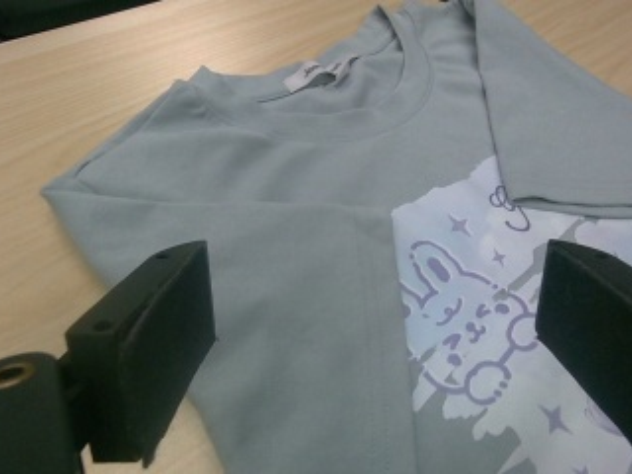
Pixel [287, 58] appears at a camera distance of 284 mm.
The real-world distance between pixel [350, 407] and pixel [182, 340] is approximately 107 mm.
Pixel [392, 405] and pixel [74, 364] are 134 mm apart.
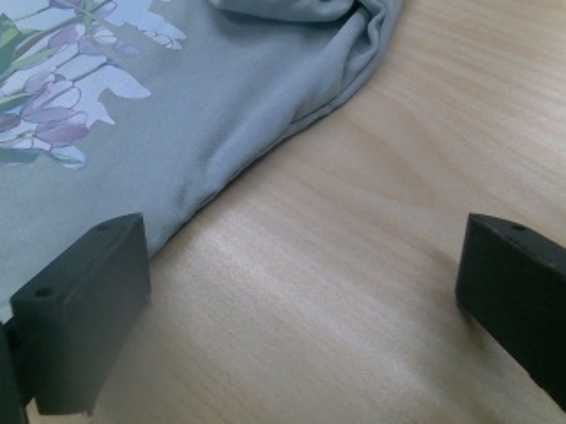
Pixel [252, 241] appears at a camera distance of 108 mm.
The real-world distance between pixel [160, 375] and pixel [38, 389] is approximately 34 mm.
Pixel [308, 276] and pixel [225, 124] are 54 mm apart.
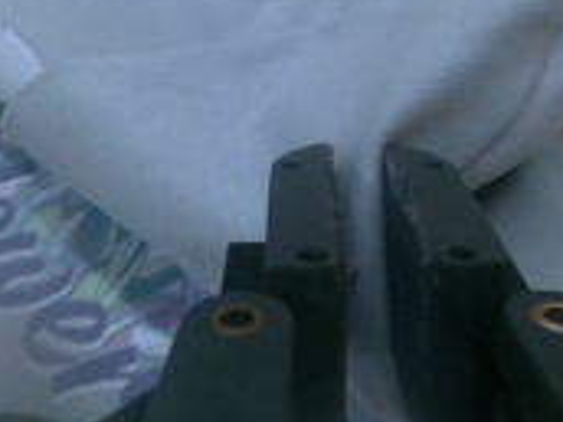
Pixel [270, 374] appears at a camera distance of 64 mm.
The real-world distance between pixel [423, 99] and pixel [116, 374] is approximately 92 mm.
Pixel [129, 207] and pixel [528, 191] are 87 mm apart.
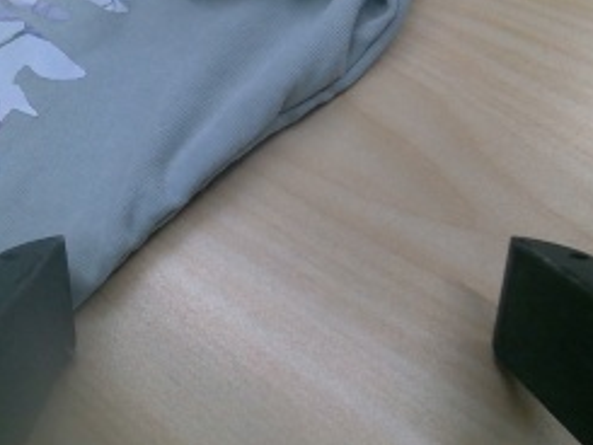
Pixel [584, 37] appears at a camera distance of 152 mm.
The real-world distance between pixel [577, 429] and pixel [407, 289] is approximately 40 mm.
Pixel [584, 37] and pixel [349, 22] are 68 mm apart.
